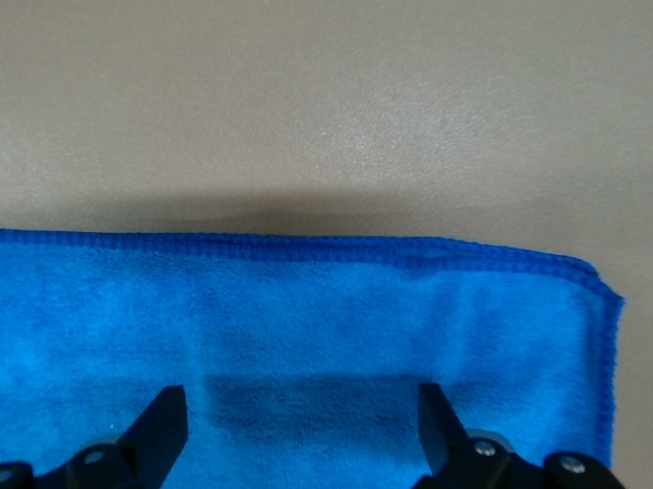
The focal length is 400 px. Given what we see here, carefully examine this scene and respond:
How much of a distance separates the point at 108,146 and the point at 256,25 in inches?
2.75

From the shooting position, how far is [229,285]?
0.497 ft

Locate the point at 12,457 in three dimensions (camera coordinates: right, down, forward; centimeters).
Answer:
(-12.9, 8.7, 16.4)

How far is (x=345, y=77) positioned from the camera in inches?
5.57

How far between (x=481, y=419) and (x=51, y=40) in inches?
8.22

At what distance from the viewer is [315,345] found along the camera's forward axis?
152 millimetres

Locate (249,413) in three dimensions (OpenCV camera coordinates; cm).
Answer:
(-3.0, 6.6, 15.6)

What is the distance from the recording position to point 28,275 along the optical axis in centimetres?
15.6

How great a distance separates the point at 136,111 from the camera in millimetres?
146

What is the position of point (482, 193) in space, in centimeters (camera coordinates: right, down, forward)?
(5.7, -1.9, 14.6)

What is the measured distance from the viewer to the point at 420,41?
0.14 meters

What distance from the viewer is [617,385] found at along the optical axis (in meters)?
0.15

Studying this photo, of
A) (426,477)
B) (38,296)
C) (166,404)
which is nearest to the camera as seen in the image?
(426,477)

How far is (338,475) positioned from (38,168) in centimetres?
16.4

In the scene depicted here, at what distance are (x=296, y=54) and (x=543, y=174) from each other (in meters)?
0.10

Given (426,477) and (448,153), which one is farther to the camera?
(448,153)

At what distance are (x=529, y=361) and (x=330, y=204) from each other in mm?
94

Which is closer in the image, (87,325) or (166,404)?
(166,404)

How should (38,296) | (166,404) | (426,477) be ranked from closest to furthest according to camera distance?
(426,477), (166,404), (38,296)

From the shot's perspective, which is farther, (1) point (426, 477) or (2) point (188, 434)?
(2) point (188, 434)

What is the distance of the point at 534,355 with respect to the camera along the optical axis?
0.481ft

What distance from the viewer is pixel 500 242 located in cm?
14.8

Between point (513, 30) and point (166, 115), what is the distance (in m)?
0.13
